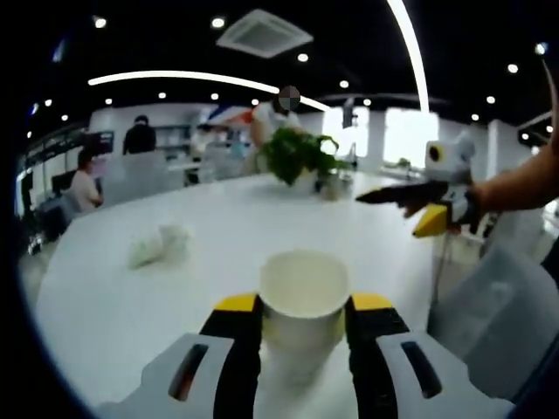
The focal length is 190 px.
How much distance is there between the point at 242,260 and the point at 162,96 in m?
5.340

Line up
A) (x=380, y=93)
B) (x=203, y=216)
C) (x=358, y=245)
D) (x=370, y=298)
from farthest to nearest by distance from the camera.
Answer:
1. (x=380, y=93)
2. (x=203, y=216)
3. (x=358, y=245)
4. (x=370, y=298)

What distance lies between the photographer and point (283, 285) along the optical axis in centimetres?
9.9

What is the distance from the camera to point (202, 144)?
3485mm

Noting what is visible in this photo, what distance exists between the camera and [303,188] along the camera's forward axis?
811 mm

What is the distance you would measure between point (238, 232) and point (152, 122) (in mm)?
5000

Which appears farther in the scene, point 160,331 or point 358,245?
point 358,245

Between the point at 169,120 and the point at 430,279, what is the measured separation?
5.499 metres

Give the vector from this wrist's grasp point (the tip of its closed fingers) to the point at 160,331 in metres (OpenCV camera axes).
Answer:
(-0.178, 0.102, 0.031)

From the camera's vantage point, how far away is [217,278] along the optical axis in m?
0.283

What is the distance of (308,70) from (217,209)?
13.861 ft

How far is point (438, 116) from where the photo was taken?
11.266ft

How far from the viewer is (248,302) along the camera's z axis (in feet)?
0.295

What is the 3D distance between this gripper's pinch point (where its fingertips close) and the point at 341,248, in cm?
29.8

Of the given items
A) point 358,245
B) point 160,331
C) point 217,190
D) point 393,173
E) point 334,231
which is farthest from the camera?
point 393,173

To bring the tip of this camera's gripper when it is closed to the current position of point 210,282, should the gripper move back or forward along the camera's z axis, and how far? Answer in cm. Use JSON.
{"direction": "forward", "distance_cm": 14.7}

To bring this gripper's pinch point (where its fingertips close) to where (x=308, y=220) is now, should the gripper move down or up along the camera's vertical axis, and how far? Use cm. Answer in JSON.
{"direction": "up", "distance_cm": 3.3}

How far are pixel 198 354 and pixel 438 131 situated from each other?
18.666ft

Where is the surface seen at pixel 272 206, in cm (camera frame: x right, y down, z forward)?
(-9.6, -3.0, 67.4)

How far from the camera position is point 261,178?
1.267m

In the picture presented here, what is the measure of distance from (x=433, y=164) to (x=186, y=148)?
17.581ft

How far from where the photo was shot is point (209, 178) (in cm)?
244.4

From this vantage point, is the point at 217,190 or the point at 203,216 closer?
the point at 203,216

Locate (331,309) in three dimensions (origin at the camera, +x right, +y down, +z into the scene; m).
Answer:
(0.016, 0.047, 0.082)

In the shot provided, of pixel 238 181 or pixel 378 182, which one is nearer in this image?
pixel 238 181

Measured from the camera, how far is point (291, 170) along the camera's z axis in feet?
2.439

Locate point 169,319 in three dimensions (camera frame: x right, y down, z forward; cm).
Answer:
(-17.8, 14.5, 17.8)
